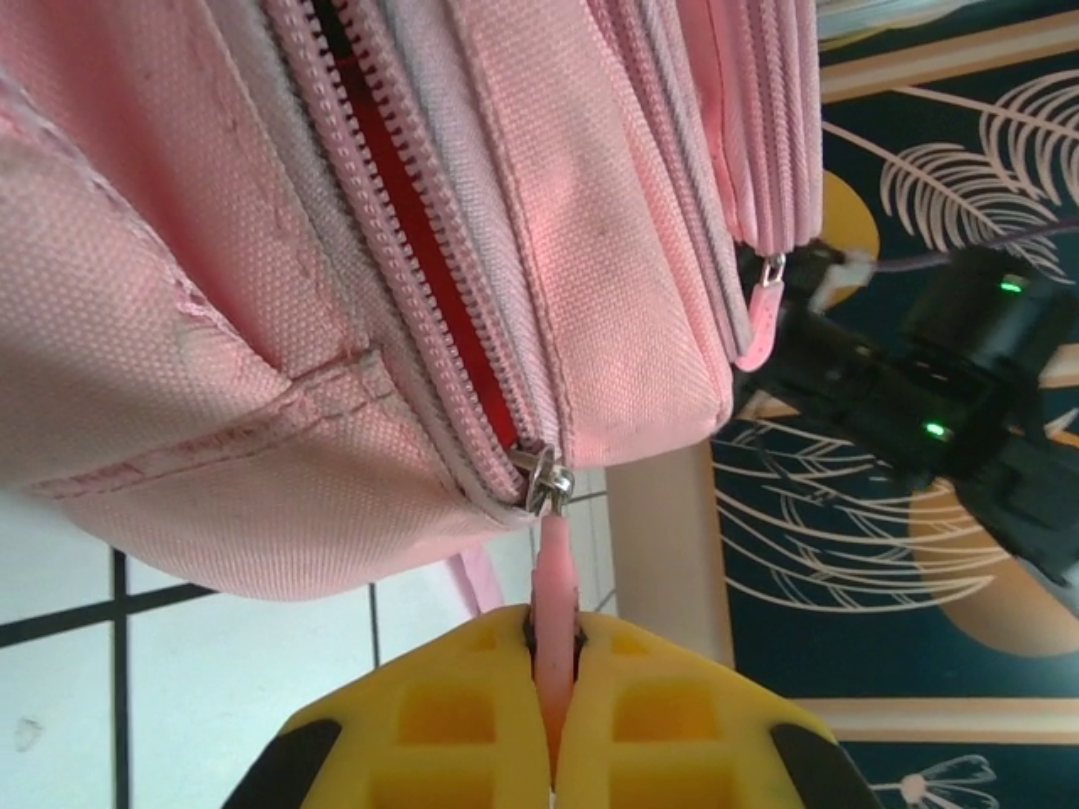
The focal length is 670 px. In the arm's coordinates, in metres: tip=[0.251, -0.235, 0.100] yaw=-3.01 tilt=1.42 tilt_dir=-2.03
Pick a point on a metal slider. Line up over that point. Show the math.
Metal slider: at (543, 481)
Spot straight below the gripper: (32, 671)
Gap right in the picture ≈ 0.003 m
Gap up in the picture ≈ 0.027 m
Picture right, in the arm's axes = (cos(yaw), sin(yaw)) = (cos(-3.01), sin(-3.01)) = (-0.991, -0.131)
Picture up, in the arm's axes = (-sin(yaw), cos(yaw)) = (0.131, -0.991)
Move = gap right * picture right + gap up * picture up = 0.003 * (-0.991, -0.131) + 0.027 * (0.131, -0.991) = (0.001, -0.027) m
New position = tip + move = (0.251, -0.235) + (0.001, -0.027) = (0.252, -0.262) m
Length of the move = sqrt(0.001^2 + (-0.027)^2) = 0.027 m
Lined up before moving (within 0.02 m)? 0.027 >= 0.02, so no
